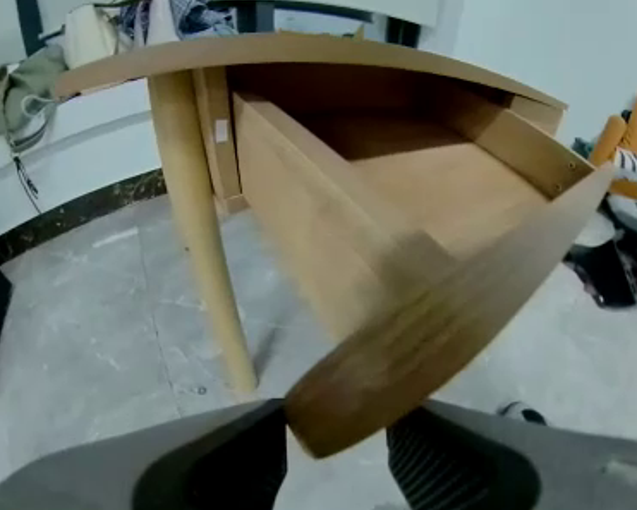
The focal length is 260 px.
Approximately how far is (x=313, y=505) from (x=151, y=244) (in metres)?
0.692

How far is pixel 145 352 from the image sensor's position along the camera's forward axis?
42.9 centimetres

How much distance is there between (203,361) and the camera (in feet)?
1.425

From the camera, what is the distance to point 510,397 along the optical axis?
1.341 feet

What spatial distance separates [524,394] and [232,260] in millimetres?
746

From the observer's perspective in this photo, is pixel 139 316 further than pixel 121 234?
No

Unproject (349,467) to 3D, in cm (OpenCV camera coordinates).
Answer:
(4.6, 33.4, 33.3)

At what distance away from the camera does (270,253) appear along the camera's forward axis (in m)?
0.675

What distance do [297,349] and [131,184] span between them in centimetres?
73.7

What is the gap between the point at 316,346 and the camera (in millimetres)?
474

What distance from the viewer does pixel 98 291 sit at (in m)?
0.514

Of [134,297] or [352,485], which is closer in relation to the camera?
[352,485]

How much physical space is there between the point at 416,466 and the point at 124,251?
0.779 meters

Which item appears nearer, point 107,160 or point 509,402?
point 509,402

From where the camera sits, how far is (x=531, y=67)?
49.36 inches

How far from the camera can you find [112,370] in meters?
0.394

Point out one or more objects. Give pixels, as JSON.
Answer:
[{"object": "tabletop", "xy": [306, 50]}, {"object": "table leg", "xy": [203, 234]}, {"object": "box", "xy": [445, 174]}]

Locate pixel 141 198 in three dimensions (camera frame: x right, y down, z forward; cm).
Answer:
(-59.4, -19.6, 77.9)
